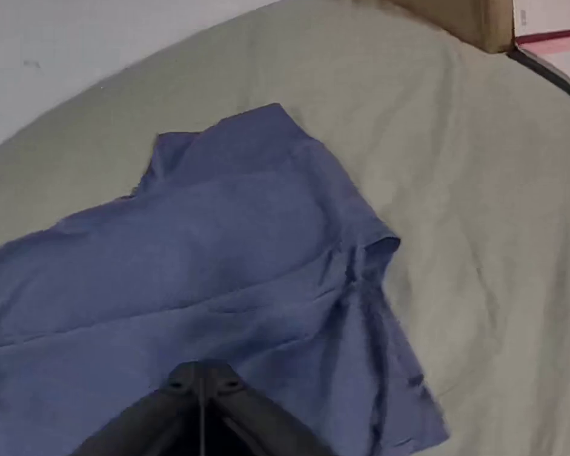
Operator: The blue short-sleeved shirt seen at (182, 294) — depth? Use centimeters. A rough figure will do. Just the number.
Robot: 28
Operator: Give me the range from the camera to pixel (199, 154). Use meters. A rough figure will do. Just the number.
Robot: 0.38
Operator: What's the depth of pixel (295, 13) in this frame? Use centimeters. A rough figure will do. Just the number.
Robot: 70
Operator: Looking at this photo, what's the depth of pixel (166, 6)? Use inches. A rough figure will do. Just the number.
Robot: 30
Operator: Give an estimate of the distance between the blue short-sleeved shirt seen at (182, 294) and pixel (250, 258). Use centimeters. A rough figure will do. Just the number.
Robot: 7
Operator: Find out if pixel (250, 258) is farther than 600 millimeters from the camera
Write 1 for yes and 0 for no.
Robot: 0
